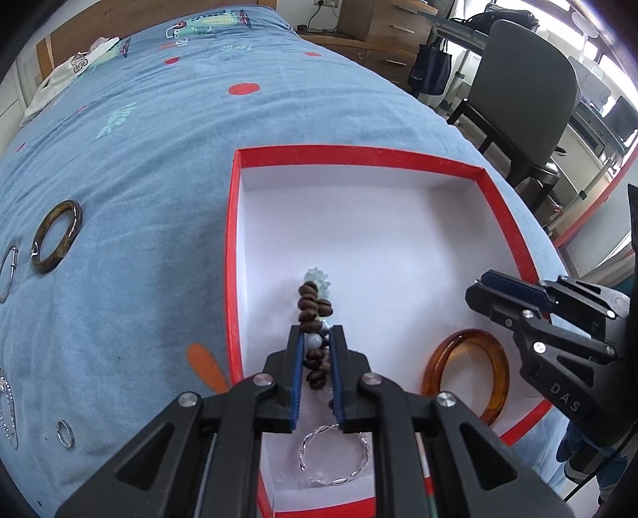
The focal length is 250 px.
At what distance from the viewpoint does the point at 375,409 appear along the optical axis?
64 millimetres

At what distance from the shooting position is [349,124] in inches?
8.81

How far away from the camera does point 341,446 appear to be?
10.5 centimetres

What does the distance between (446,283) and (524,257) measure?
0.073 metres

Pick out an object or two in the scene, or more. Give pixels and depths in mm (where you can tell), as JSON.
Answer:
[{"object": "amber bangle", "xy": [467, 375]}, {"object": "silver hoop", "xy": [8, 271]}, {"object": "small ring", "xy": [65, 433]}, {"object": "grey chair", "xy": [522, 92]}, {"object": "red-rimmed white box", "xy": [359, 154], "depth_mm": 151}, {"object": "dark bangle", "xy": [56, 235]}]

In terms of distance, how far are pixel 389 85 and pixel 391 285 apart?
1.373ft

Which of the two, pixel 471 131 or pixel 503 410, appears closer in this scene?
pixel 503 410

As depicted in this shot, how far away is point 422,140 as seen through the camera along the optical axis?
231mm

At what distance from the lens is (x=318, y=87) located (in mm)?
272

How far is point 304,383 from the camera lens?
0.385 ft

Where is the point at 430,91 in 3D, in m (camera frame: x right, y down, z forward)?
(0.722, -1.111, 1.115)

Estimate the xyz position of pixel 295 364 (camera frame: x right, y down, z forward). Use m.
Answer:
(-0.007, 0.034, 0.082)

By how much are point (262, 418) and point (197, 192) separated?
0.535 ft

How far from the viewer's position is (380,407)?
61mm

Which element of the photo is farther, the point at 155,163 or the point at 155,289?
the point at 155,163

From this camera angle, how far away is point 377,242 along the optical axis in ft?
0.529

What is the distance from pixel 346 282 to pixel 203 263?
8.8 centimetres

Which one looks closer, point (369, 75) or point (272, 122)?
point (272, 122)
